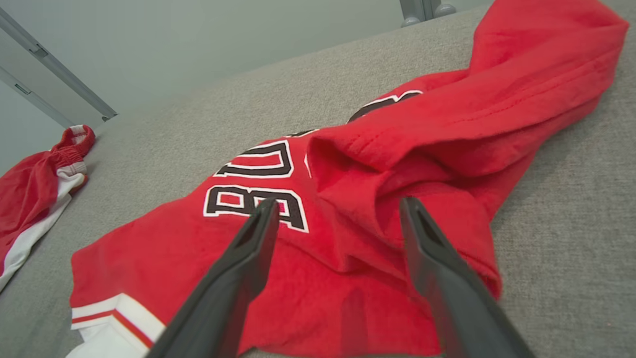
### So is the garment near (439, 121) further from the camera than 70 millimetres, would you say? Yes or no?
Yes.

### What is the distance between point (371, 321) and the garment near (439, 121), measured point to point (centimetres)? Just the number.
9.2

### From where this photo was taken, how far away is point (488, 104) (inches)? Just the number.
5.0

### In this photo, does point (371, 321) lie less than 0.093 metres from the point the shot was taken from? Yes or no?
No.

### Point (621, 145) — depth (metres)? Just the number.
0.140

